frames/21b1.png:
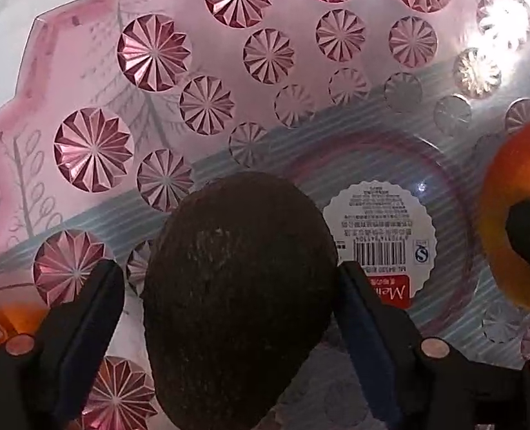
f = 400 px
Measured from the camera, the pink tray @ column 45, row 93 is 11.1 cm away.
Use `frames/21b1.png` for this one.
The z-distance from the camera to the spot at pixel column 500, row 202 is 11.7 cm.
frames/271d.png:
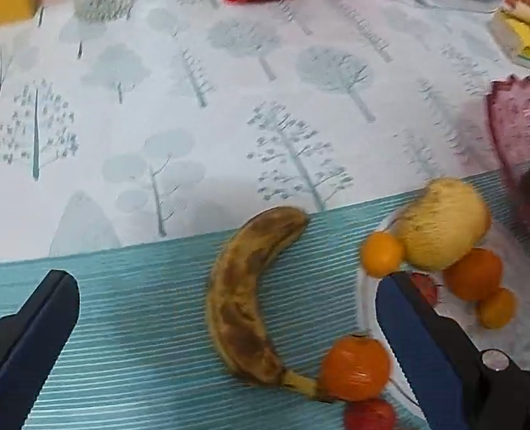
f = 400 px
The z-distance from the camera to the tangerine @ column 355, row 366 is 22.6 cm.
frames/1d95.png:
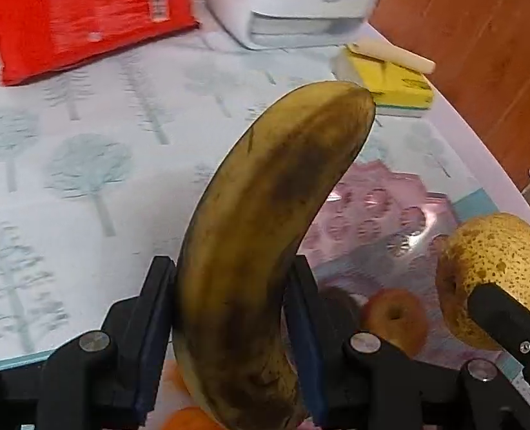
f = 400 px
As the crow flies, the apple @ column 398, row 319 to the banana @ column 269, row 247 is 24.4 cm.
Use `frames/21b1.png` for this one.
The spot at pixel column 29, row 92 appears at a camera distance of 10.7 cm.
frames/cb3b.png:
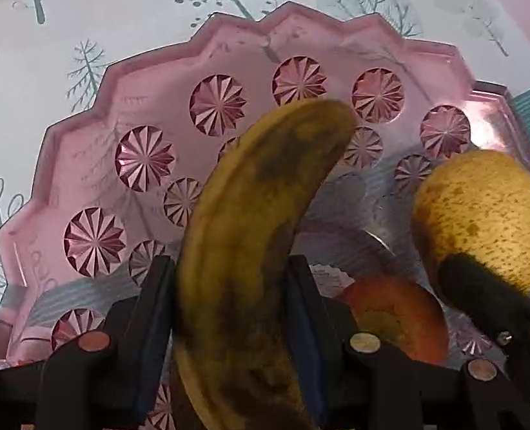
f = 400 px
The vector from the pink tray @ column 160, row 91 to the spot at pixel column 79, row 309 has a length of 9.9 cm.
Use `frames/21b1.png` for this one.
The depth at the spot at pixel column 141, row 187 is 13.9 cm.
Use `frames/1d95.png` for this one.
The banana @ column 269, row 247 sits 10.6 cm from the camera.
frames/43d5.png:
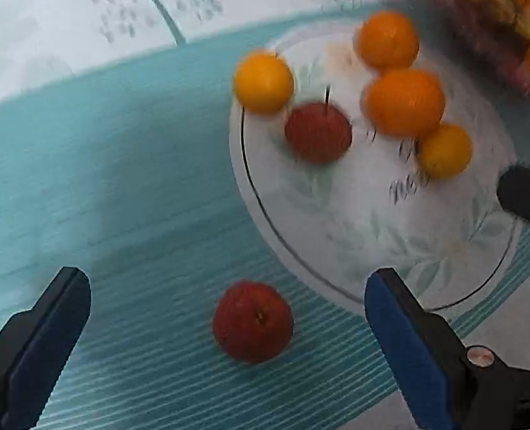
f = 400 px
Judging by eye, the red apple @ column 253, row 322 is 15.4 cm from the camera.
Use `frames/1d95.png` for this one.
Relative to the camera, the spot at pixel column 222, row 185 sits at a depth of 10.7 cm.
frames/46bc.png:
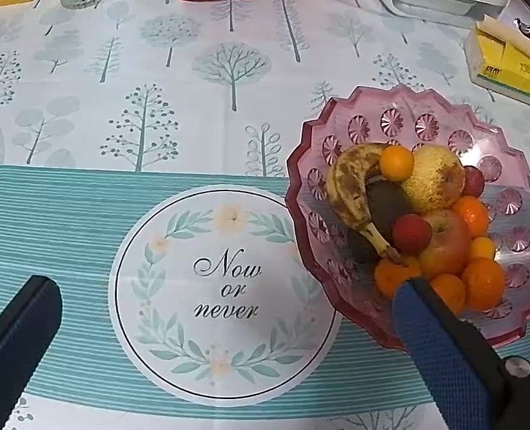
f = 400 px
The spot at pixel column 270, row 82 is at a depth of 46.9 cm.
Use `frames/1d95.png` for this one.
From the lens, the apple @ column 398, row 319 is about 30.8 cm away.
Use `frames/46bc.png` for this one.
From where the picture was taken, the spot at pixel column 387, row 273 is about 31.2 cm away.
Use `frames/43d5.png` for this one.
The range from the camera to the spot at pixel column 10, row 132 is 18.5 cm.
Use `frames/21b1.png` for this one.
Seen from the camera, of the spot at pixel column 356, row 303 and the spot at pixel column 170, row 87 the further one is the spot at pixel column 170, row 87.
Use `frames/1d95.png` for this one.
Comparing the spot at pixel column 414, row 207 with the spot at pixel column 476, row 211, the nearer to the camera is the spot at pixel column 414, row 207.
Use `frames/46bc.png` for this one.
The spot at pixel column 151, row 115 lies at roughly 42.5 cm from the camera.
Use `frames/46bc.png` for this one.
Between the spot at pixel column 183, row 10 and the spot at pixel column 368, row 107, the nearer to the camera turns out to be the spot at pixel column 368, row 107.
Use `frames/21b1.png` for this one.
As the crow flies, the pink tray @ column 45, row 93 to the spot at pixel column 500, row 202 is 15.5 cm.
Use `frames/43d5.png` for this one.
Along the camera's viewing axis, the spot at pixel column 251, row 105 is 20.1 cm out.
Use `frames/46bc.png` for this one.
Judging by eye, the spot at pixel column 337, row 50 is 51.8 cm from the camera.
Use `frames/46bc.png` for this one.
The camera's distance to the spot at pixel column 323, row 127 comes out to 35.7 cm.
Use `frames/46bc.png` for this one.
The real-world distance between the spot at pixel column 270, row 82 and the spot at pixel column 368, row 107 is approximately 14.0 cm.
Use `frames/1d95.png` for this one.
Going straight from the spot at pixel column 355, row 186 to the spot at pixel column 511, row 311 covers 25.6 cm.
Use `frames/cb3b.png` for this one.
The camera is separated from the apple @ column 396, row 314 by 15.3 cm.
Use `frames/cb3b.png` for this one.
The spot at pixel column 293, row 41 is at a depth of 18.0 cm.
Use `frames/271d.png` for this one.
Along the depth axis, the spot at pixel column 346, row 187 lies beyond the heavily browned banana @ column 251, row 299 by 9.3 cm.
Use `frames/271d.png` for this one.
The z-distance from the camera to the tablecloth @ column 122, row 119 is 34.3 cm.
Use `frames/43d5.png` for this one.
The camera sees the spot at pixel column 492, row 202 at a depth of 23.1 cm.
